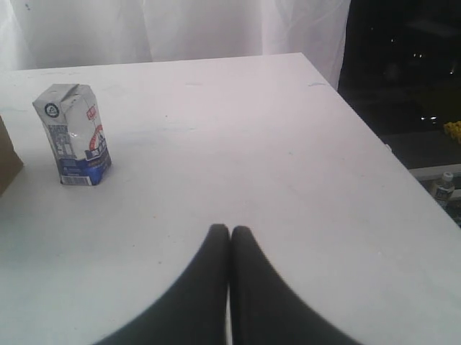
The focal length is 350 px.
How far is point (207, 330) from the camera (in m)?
0.062
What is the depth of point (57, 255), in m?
0.321
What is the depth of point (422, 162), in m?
2.047
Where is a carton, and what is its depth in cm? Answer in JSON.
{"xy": [73, 136], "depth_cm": 36.3}
